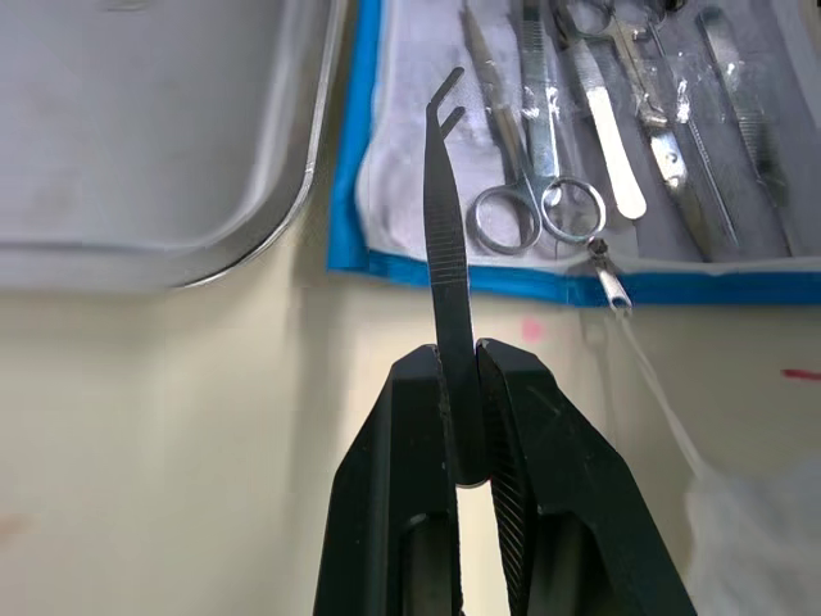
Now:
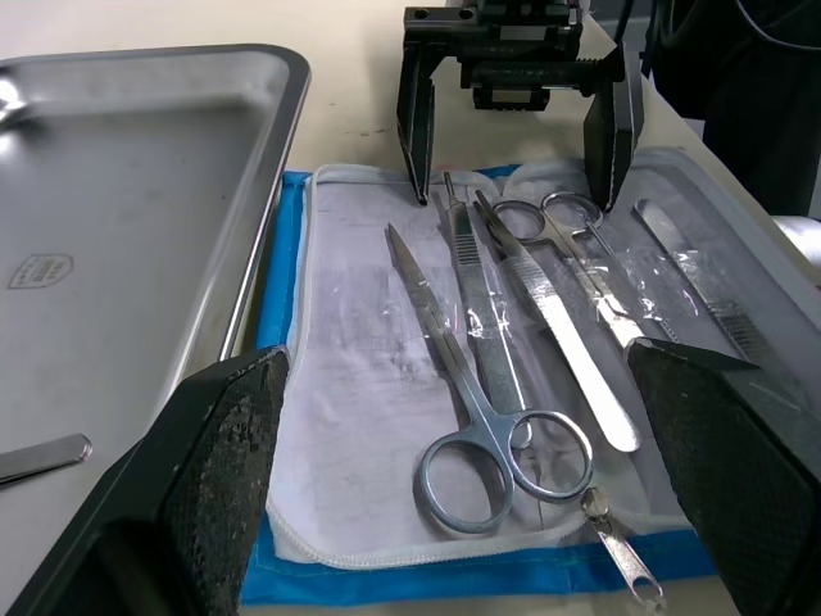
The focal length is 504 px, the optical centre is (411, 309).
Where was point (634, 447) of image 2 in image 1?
[638, 215]
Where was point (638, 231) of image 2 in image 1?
[695, 38]
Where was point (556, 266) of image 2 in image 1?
[610, 62]
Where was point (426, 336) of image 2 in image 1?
[487, 109]
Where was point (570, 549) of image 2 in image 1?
[573, 277]
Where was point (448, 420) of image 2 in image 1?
[497, 177]
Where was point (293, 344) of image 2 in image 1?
[377, 102]
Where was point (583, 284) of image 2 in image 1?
[630, 81]
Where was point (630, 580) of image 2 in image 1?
[610, 298]
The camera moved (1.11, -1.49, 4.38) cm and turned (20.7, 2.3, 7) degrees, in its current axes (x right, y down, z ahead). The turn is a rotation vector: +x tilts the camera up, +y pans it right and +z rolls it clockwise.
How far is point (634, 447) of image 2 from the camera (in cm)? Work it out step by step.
In image 1: (638, 215)
Lens distortion: small
Corrected for the turn = (638, 215) rotated by (-20.7, -2.3, -7) degrees = (610, 373)
Parallax in y = 373 - 447 = -74 px
Pixels from centre = 373 - 309 = 64 px
Depth = (focal length * move down - pixels from centre * move ahead) / parallax = (504 * (-1.49) - 64 * 4.38) / (-74) = (-750.96 - 280.32) / (-74) = -1031.28 / (-74) = 13.9 cm
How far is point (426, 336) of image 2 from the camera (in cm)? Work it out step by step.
In image 1: (487, 109)
Lens distortion: small
Corrected for the turn = (487, 109) rotated by (-20.7, -2.3, -7) degrees = (449, 295)
Parallax in y = 295 - 336 = -41 px
Pixels from centre = 295 - 309 = -14 px
Depth = (focal length * move down - pixels from centre * move ahead) / parallax = (504 * (-1.49) - (-14) * 4.38) / (-41) = (-750.96 - (-61.32)) / (-41) = -689.64 / (-41) = 16.8 cm
